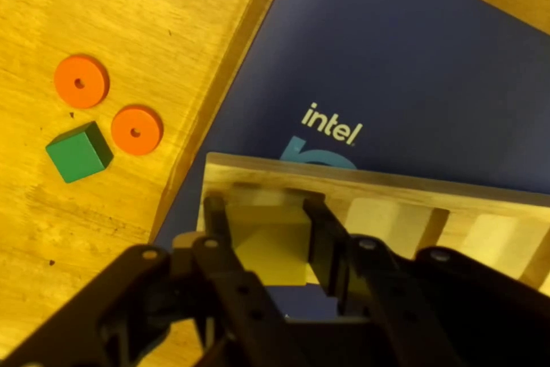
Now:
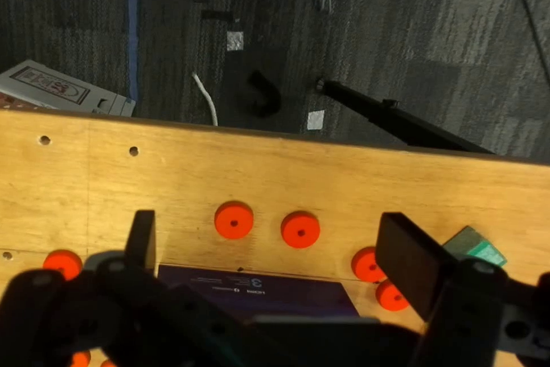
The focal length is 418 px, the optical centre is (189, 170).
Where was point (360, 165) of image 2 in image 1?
out of view
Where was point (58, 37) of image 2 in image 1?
out of view
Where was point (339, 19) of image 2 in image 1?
out of view
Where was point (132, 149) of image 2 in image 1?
out of view
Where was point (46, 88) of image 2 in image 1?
out of view
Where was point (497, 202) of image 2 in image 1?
out of view
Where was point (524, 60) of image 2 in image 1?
out of view
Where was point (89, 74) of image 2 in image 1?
out of view
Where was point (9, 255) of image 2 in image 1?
out of view
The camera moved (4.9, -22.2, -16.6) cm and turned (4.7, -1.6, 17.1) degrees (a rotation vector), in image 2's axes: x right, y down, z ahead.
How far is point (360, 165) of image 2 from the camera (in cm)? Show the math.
Same point in image 1: out of view, so can't triangulate
Depth by eye ≈ 38.3 cm
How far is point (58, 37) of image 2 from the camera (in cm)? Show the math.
Same point in image 1: out of view, so can't triangulate
Depth by eye ≈ 115.7 cm
